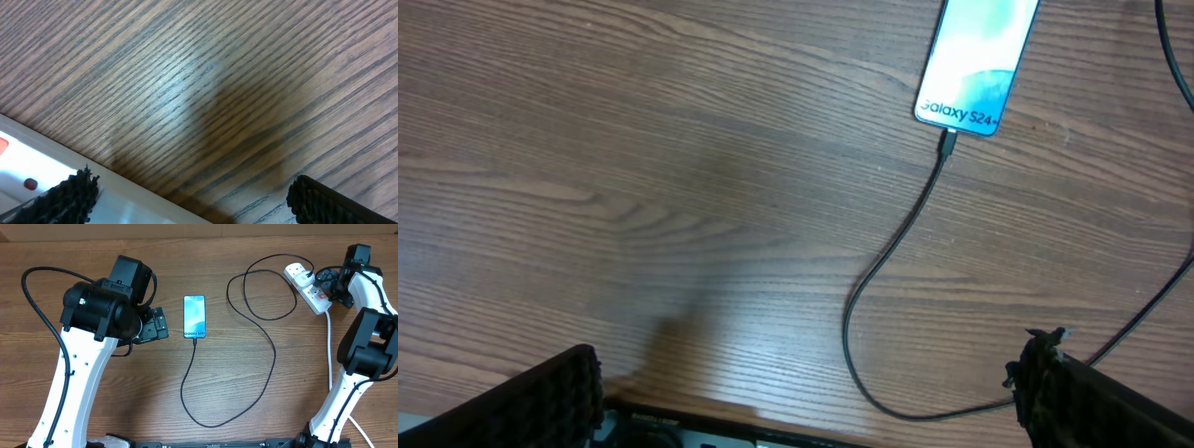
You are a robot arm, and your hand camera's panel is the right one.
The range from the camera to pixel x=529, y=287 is 0.381 meters.
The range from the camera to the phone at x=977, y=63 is 0.337 meters.
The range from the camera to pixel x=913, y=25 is 0.337 meters.
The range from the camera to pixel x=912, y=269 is 0.384 meters.
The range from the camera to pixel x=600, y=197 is 0.362 meters.
